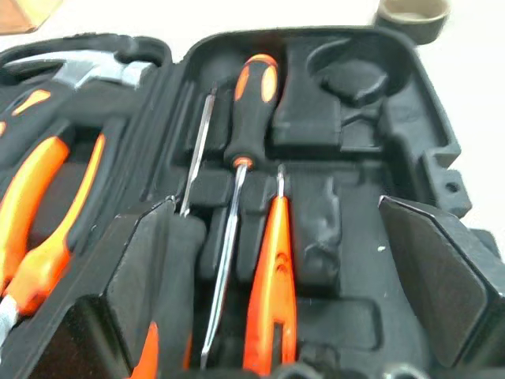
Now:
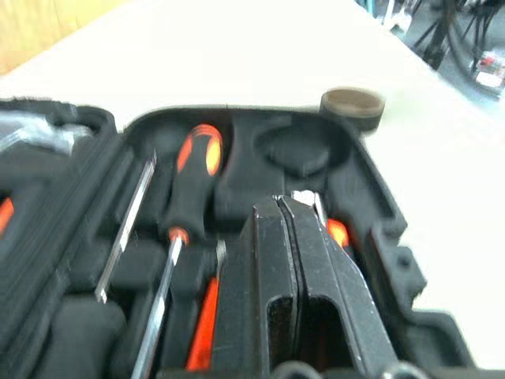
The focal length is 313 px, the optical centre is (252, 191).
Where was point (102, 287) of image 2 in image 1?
[186, 207]
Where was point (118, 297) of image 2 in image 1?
[199, 214]
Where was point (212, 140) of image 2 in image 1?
[268, 69]
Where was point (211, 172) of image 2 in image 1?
[268, 101]
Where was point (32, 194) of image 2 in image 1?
[116, 129]
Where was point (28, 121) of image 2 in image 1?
[96, 58]
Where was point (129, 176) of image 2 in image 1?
[193, 108]
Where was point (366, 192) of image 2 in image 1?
[422, 117]
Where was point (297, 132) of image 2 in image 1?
[353, 53]
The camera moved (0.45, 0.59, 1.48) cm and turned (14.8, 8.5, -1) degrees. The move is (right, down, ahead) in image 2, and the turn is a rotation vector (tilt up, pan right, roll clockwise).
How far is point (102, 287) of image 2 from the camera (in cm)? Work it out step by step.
In image 1: (186, 207)
Lens distortion: small
Without the rotation = (186, 207) rotated by (-14.8, -8.5, 1) degrees = (130, 292)
Parallax in x = 130 − 102 = 28 px
Pixels from centre = 130 − 252 = -122 px
Depth = (focal length × move right − pixels from centre × move ahead) ÷ parallax = (313 × 0.45 − (-122) × 1.48) ÷ 28 = (140.85 − (-180.56)) ÷ 28 = 321.41 ÷ 28 = 11.5 cm
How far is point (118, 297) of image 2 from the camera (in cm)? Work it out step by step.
In image 1: (199, 214)
Lens distortion: small
Without the rotation = (199, 214) rotated by (-14.8, -8.5, 1) degrees = (144, 300)
Parallax in x = 144 − 118 = 26 px
Pixels from centre = 144 − 252 = -108 px
Depth = (focal length × move right − pixels from centre × move ahead) ÷ parallax = (313 × 0.45 − (-108) × 1.48) ÷ 26 = (140.85 − (-159.84)) ÷ 26 = 300.69 ÷ 26 = 11.6 cm
